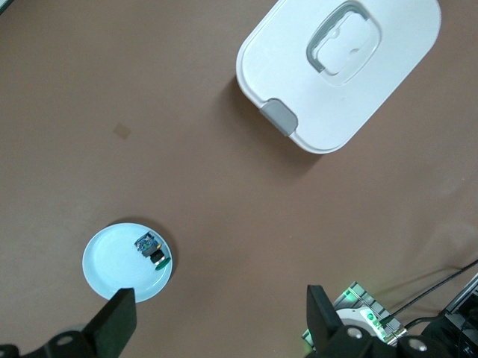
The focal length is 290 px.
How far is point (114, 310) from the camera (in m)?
0.125
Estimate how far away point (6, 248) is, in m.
0.595
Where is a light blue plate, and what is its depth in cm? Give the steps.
Location: (115, 266)
Endpoints: (82, 258), (172, 265)
Apparent size = sqrt((172 - 82)^2 + (265 - 258)^2) = 90 px
Physical size: about 18.6 cm
Depth = focal length * physical size / apparent size = 290 * 18.6 / 90 = 59.9 cm
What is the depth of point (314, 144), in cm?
48.4
